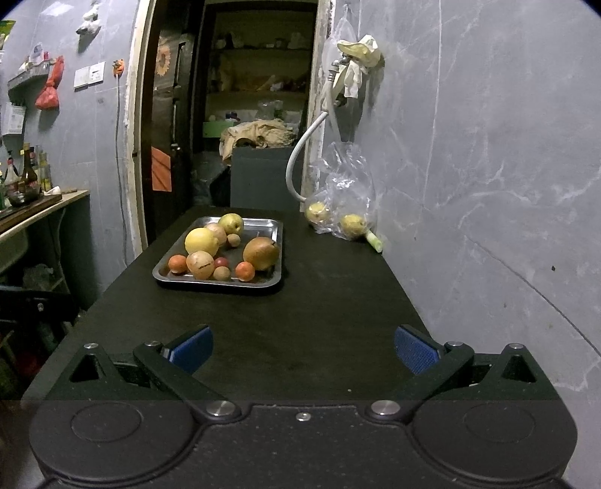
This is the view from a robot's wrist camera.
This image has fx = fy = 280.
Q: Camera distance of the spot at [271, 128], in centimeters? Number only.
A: 157.3
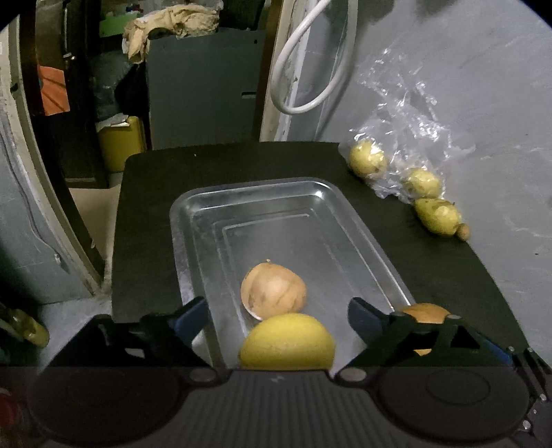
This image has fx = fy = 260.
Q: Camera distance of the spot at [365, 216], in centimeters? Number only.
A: 31.9
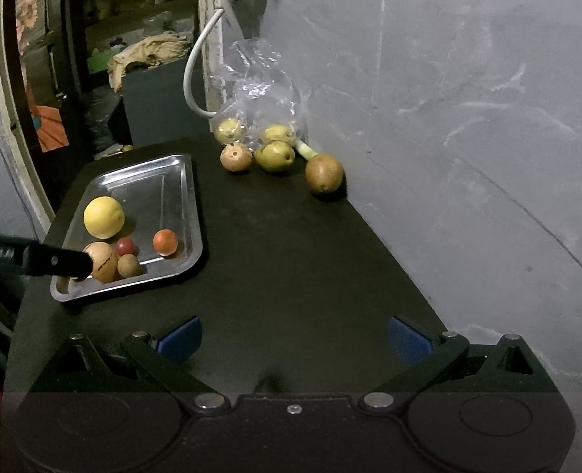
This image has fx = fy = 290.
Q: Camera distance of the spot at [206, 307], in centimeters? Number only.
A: 26.4
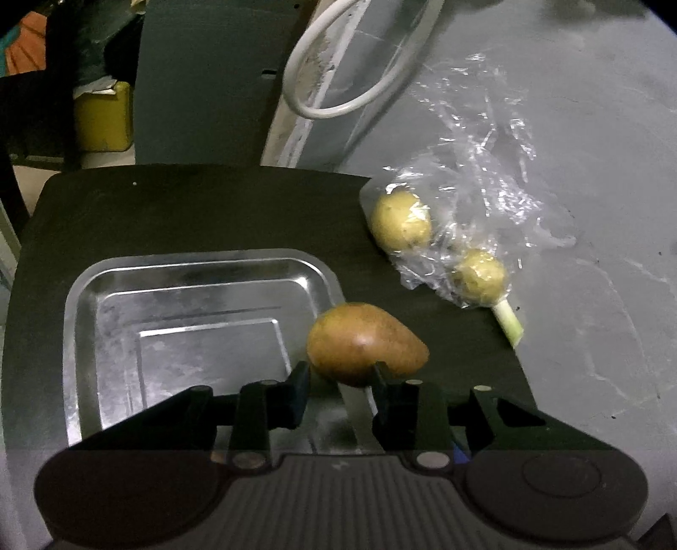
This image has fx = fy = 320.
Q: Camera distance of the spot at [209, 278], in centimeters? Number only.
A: 21.4
